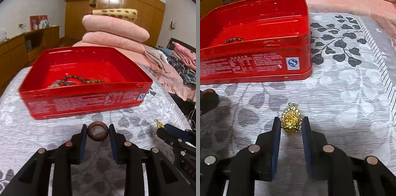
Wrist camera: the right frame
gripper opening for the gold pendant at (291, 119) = 1.9 centimeters
